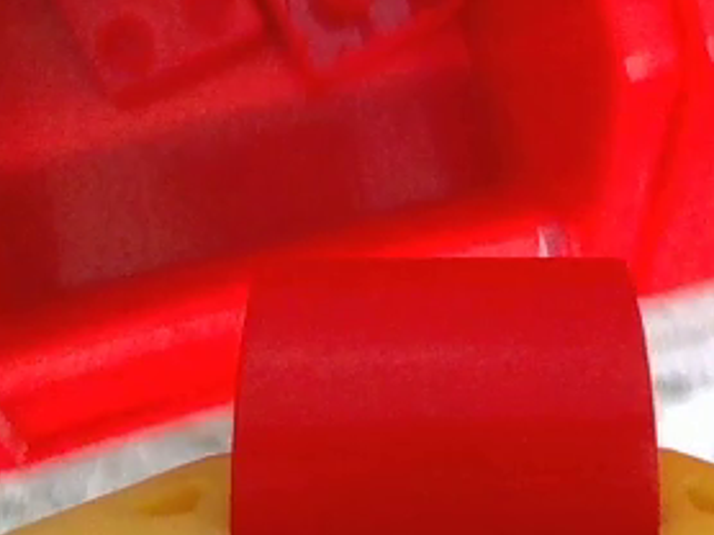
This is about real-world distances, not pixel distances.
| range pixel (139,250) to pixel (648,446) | 14.7 cm |
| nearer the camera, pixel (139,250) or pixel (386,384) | pixel (386,384) |
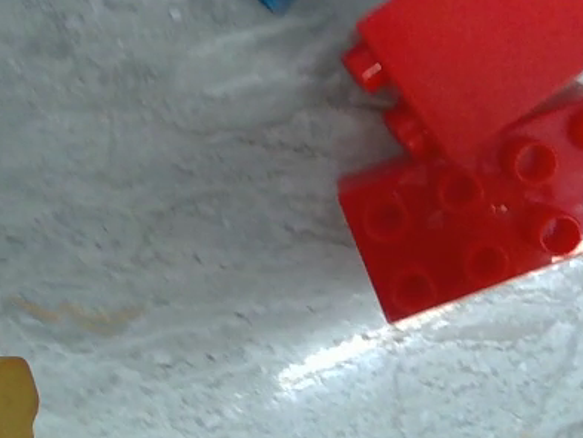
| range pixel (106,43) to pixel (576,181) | 10.9 cm |
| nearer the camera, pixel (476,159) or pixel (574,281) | pixel (476,159) |
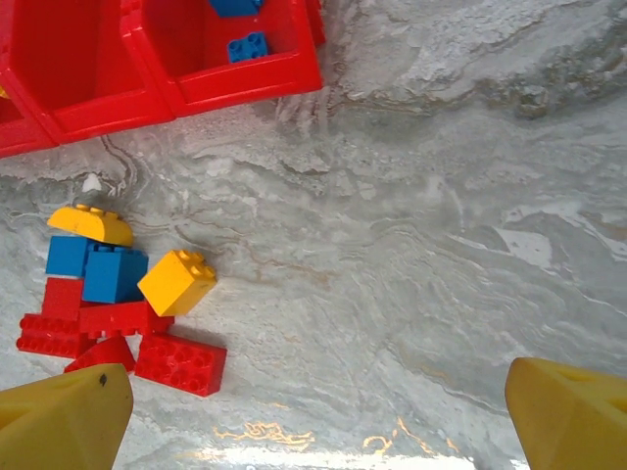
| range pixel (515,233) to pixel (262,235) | 17.6 cm |
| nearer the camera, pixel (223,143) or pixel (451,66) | pixel (451,66) |
